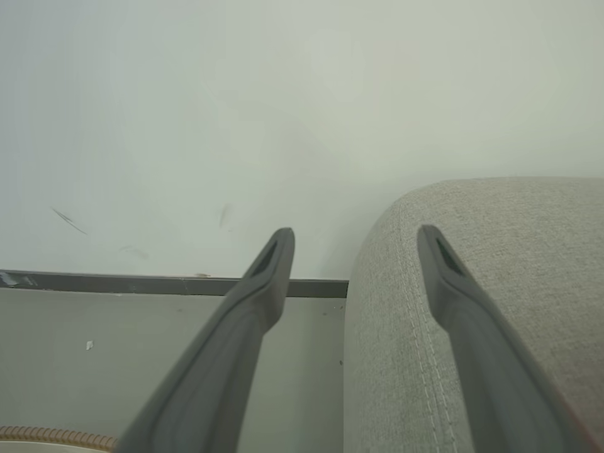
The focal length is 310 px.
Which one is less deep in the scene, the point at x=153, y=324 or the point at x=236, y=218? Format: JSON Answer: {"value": "point at x=236, y=218"}
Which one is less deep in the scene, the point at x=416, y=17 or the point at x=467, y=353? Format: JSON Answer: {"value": "point at x=467, y=353"}
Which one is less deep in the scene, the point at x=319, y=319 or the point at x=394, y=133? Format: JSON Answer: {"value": "point at x=394, y=133"}
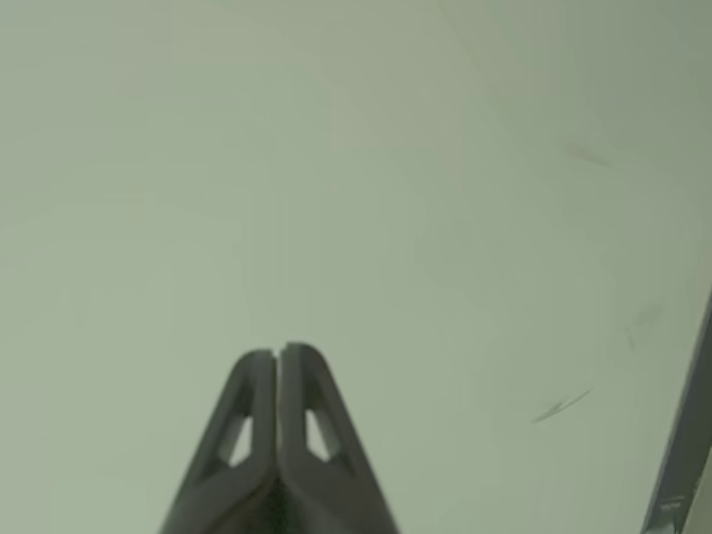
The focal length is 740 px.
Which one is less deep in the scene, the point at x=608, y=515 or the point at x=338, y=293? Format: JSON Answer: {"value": "point at x=338, y=293"}
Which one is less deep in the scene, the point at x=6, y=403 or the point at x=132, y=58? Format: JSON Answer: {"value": "point at x=132, y=58"}
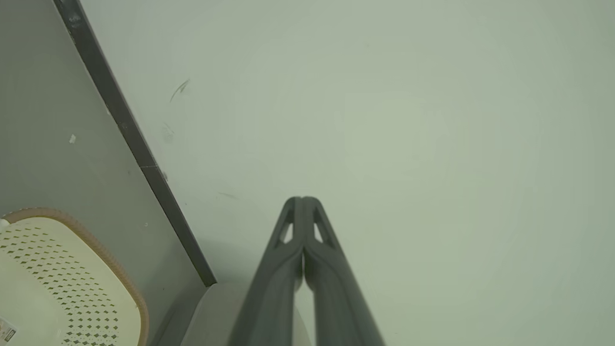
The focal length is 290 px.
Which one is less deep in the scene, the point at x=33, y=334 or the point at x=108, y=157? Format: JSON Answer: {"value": "point at x=33, y=334"}
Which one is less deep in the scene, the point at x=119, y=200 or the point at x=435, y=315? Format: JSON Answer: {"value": "point at x=119, y=200"}
